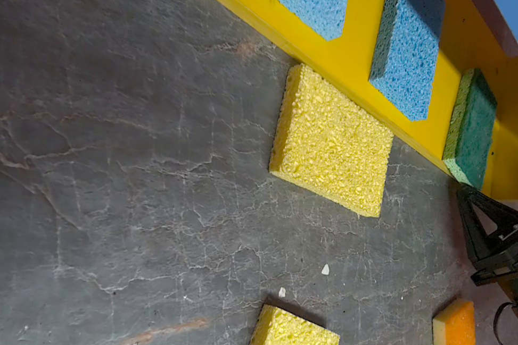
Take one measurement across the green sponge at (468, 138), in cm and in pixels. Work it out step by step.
True size ≈ 12.5 cm
Edge pixels: (460, 182), (482, 73)
Size in pixels = √((482 − 460)² + (182 − 73)²) = 111 px
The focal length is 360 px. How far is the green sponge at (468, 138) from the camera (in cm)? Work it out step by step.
Depth = focal length × true size ÷ size in pixels = 360 × 12.5 ÷ 111 = 40.5 cm
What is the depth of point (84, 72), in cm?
17.7
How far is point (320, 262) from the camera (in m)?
0.293
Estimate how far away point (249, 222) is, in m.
0.245
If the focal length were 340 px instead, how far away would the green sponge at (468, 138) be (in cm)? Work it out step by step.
Depth = focal length × true size ÷ size in pixels = 340 × 12.5 ÷ 111 = 38.3 cm
